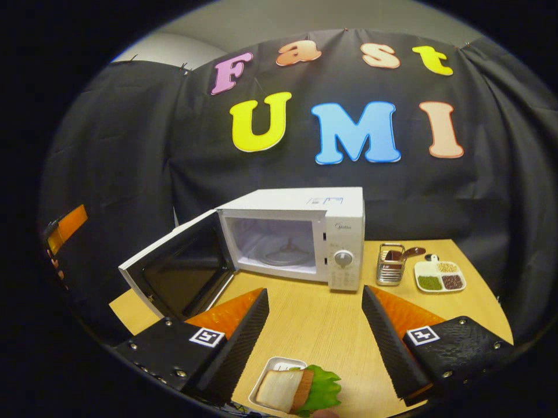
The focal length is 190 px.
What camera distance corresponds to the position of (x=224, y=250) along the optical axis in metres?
0.533

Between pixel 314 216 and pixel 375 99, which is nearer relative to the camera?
pixel 314 216

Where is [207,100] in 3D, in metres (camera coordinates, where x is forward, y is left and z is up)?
(0.845, 0.448, 0.687)

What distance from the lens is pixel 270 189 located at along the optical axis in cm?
82.2

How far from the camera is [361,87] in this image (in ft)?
1.915

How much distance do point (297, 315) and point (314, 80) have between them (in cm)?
98.5

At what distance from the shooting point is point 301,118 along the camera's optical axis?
709mm

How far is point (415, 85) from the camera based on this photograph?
0.480 metres

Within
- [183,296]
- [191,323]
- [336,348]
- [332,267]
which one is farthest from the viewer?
[332,267]

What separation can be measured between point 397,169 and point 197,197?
40.23 inches

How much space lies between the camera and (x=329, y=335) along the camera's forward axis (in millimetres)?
294

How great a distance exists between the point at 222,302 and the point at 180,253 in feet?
0.656

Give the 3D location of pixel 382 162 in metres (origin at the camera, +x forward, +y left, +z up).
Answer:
(0.642, -0.406, 0.216)

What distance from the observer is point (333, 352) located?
249 millimetres

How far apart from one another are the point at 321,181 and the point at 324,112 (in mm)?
339

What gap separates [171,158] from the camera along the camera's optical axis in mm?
1012

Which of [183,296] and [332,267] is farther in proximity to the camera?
[332,267]

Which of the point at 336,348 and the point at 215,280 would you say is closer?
the point at 336,348

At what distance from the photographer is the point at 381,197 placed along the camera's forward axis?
0.674 metres

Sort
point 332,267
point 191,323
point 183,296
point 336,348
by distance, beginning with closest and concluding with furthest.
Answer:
1. point 191,323
2. point 336,348
3. point 183,296
4. point 332,267

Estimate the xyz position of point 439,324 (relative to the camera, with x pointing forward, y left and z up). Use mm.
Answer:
(49, -77, -69)

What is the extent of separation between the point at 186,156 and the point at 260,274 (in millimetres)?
862

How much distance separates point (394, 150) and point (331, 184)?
315mm
